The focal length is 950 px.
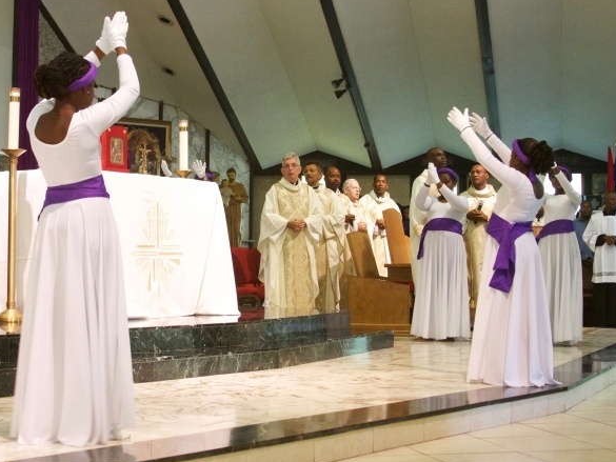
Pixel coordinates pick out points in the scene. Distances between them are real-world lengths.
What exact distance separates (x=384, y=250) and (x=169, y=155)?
6.69m

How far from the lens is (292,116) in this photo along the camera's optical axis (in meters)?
20.1

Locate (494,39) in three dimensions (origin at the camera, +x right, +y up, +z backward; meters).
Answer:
(3.24, 3.33, -16.52)

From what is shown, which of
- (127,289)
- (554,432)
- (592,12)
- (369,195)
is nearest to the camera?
(554,432)

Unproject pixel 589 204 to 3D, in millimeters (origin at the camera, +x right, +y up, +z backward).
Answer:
(4610, 432, -15569)

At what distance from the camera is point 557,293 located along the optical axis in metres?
9.63

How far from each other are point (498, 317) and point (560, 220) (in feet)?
12.5

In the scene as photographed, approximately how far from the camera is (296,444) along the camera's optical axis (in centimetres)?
432

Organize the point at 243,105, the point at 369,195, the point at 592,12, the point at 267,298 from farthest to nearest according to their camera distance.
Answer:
the point at 243,105
the point at 592,12
the point at 369,195
the point at 267,298

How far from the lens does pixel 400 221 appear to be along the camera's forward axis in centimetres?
1152

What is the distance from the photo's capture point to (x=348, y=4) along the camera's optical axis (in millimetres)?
15955

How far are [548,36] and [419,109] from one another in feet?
11.7

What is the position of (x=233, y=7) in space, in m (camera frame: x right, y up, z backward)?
(-1.29, 3.86, -16.38)

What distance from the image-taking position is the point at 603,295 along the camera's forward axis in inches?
527

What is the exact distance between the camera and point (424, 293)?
970cm

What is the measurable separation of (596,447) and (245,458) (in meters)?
1.99

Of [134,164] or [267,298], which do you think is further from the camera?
[134,164]

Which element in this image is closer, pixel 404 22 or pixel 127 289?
pixel 127 289

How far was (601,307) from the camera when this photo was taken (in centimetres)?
1347

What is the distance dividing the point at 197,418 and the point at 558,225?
5.89 m

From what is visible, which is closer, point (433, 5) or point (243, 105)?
point (433, 5)

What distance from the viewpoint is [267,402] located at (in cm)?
539

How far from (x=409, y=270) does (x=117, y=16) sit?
7.28 meters
